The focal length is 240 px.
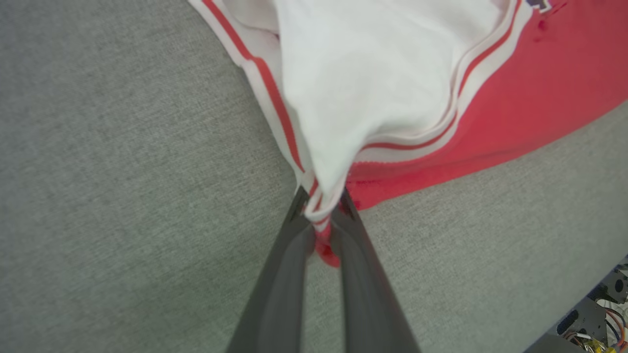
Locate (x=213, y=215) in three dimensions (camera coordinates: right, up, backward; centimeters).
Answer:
(-4.4, -2.1, -10.4)

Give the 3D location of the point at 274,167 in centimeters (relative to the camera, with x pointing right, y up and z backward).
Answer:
(-1.8, 0.0, -10.9)

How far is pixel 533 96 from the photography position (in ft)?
0.418

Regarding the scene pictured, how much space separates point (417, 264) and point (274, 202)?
0.268 feet

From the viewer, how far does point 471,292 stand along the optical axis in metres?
0.132

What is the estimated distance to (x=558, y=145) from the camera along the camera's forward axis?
0.140 metres

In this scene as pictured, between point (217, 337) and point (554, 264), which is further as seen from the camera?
point (554, 264)

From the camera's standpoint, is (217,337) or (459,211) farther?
(459,211)

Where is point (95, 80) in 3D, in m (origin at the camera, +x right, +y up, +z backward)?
(-0.093, 0.037, -0.097)

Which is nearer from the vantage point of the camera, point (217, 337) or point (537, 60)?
point (217, 337)

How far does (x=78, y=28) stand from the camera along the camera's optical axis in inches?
3.82

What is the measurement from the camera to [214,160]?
10.4 centimetres

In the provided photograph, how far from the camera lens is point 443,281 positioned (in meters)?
0.128

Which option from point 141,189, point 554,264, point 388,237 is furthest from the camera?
point 554,264

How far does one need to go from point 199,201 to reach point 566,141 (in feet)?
0.695

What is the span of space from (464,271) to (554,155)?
0.091 meters

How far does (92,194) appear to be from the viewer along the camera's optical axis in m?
0.096

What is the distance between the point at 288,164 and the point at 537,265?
16.7cm

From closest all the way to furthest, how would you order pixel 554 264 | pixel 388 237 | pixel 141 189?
pixel 141 189, pixel 388 237, pixel 554 264

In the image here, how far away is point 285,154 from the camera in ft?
0.356

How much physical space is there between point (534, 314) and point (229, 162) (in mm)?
211

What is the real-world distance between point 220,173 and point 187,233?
30mm

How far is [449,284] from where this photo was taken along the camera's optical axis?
128 millimetres
